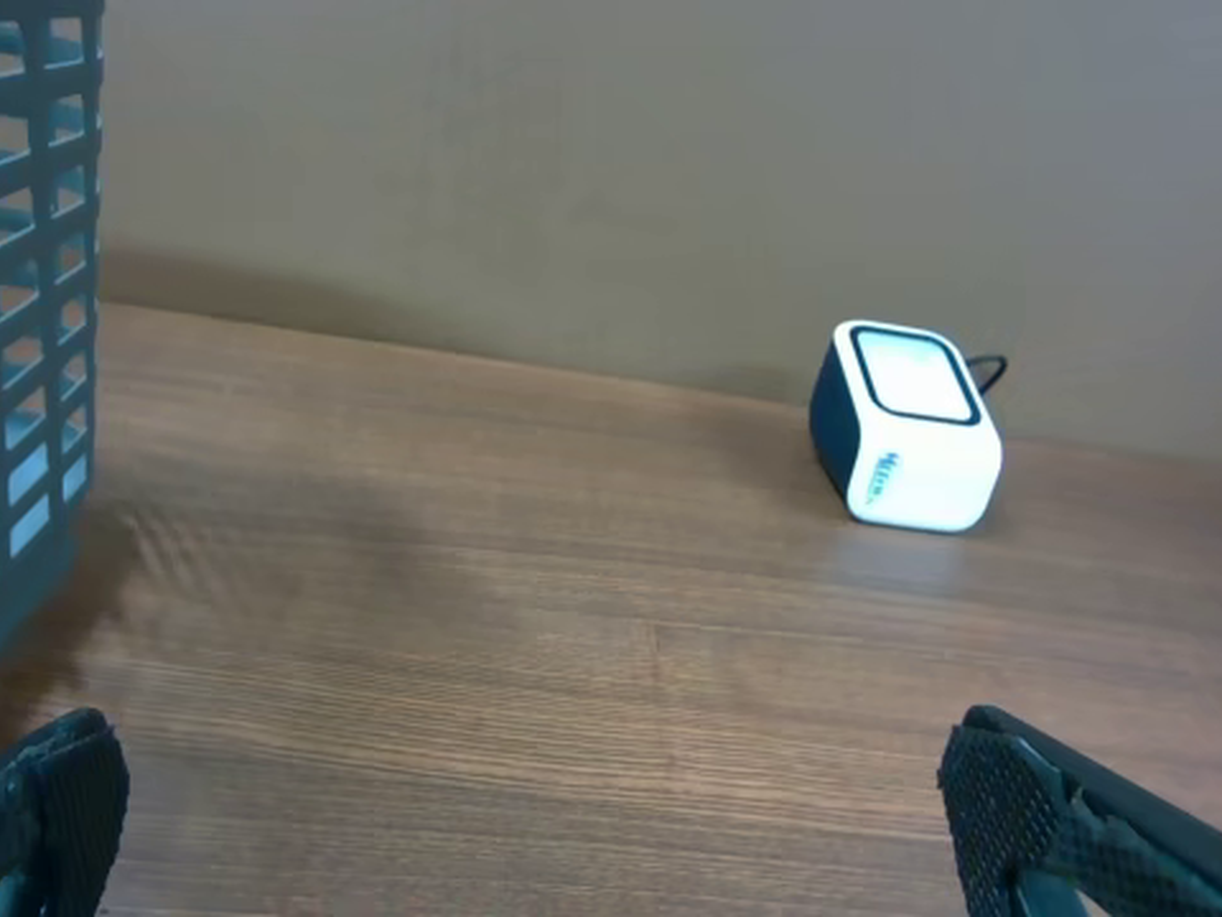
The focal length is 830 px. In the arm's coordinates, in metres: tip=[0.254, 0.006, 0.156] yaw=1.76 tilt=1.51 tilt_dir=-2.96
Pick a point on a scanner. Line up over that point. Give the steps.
Scanner: at (907, 426)
Where the gripper would land: below the picture
Gap right in the picture ≈ 0.232 m
Gap up in the picture ≈ 0.362 m
Picture right, in the arm's axes = (cos(yaw), sin(yaw)) = (cos(1.76), sin(1.76)) = (-0.188, 0.982)
Picture up, in the arm's axes = (-sin(yaw), cos(yaw)) = (-0.982, -0.188)
Move = gap right * picture right + gap up * picture up = 0.232 * (-0.188, 0.982) + 0.362 * (-0.982, -0.188) = (-0.399, 0.160) m
New position = tip + move = (0.254, 0.006) + (-0.399, 0.160) = (-0.145, 0.166) m
Distance to move = sqrt((-0.399)^2 + 0.160^2) = 0.430 m
Lined up to begin with (within 0.02 m)? 0.430 >= 0.02, so no
